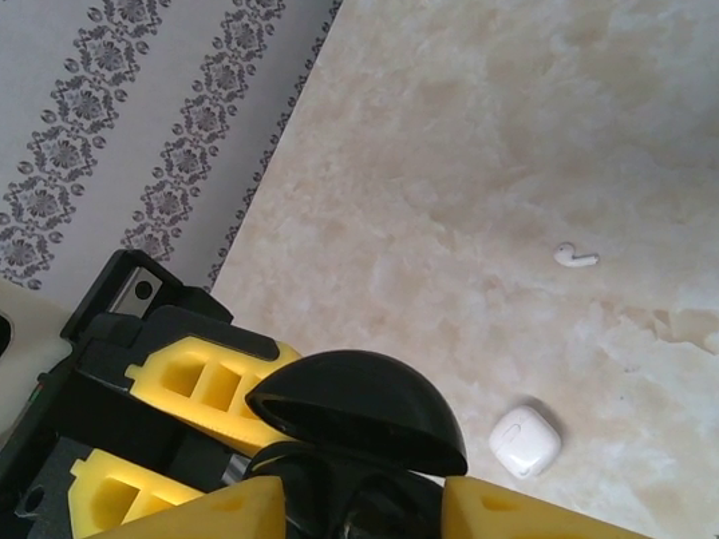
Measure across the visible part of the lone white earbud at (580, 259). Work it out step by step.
Physical size ≈ 3.0 cm
Endpoints: (556, 250), (594, 265)
Apparent size = √((594 − 556)² + (265 − 250)²) = 41 px
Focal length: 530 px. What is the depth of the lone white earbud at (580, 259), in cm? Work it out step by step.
Depth = focal length × physical size / apparent size = 530 × 3.0 / 41 = 38.8 cm
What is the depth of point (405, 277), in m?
0.505
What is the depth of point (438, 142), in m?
0.524
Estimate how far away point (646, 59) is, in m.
0.418
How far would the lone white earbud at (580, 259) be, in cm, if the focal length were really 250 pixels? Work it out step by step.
Depth = focal length × physical size / apparent size = 250 × 3.0 / 41 = 18.3 cm
